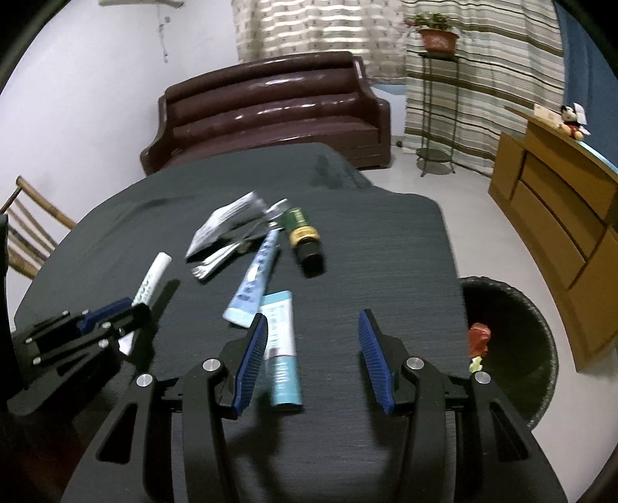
- lens-to-pixel (430,162) distance (meters): 1.6
- sensor-to-pixel (394,219) distance (meters): 0.2
- spatial distance pixel (120,254) to pixel (476,168) (meters): 2.2
- Euclidean pixel (360,368)–pixel (385,79) (meters): 2.3
- depth separation pixel (360,368) to pixel (175,117) (meters): 1.5
- pixel (385,79) or pixel (120,254) nearer camera: pixel (120,254)
